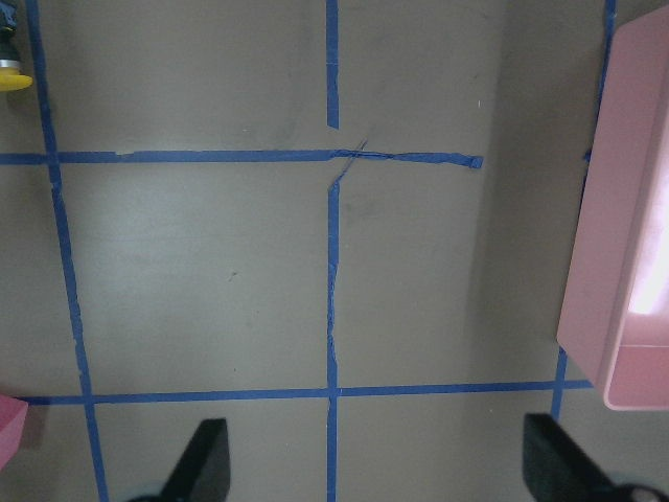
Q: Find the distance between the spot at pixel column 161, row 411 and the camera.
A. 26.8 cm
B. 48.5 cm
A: B. 48.5 cm
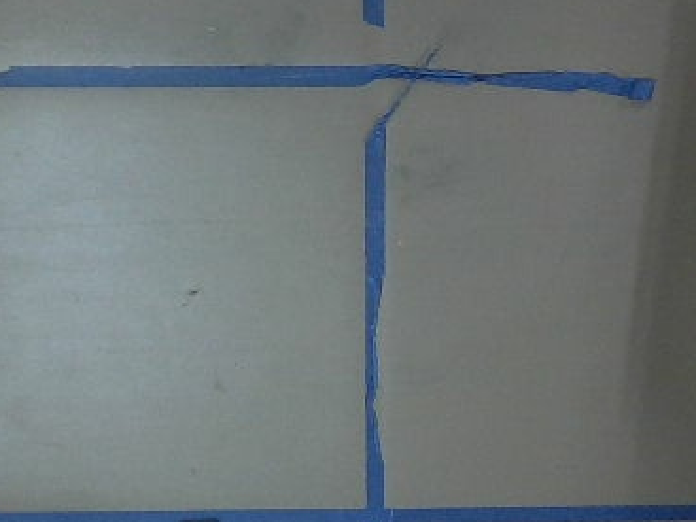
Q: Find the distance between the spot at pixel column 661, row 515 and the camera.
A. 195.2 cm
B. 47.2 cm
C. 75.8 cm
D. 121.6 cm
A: B. 47.2 cm
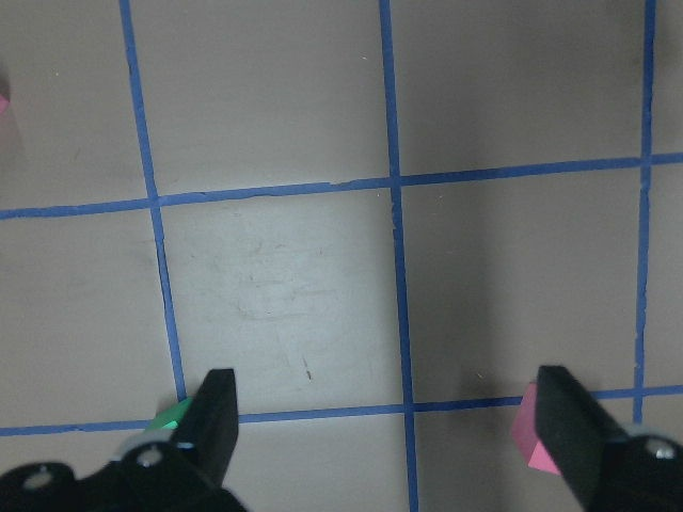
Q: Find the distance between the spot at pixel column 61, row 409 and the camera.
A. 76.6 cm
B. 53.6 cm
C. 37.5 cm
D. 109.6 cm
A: B. 53.6 cm
